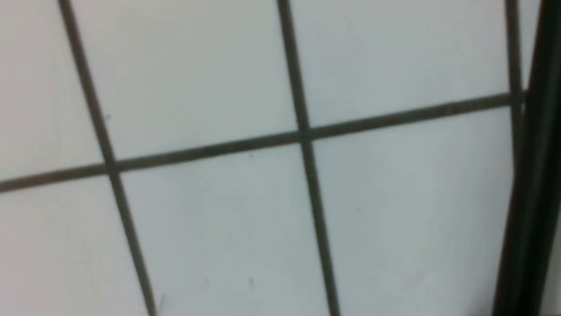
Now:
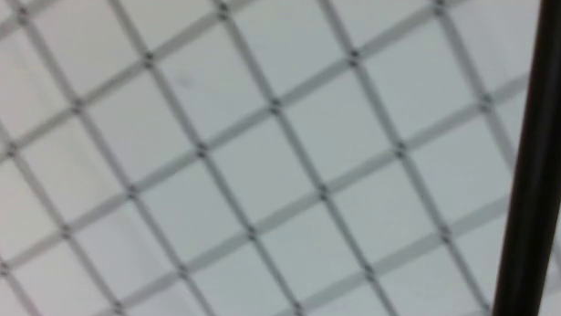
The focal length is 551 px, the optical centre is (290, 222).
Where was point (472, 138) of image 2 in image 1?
out of view
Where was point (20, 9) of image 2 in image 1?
out of view
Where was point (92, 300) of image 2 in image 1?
out of view
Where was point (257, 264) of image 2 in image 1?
[95, 211]
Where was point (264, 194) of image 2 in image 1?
[164, 52]
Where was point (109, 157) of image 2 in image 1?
out of view
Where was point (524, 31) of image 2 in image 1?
out of view
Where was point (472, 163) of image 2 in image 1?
out of view
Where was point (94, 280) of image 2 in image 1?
out of view
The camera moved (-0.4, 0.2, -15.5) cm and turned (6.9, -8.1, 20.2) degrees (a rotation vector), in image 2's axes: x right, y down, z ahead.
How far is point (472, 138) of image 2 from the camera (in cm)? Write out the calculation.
In image 1: out of view, so can't triangulate
Depth by eye ≈ 25.0 cm
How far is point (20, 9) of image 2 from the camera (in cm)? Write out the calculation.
In image 1: out of view, so can't triangulate
Depth by eye ≈ 25.3 cm
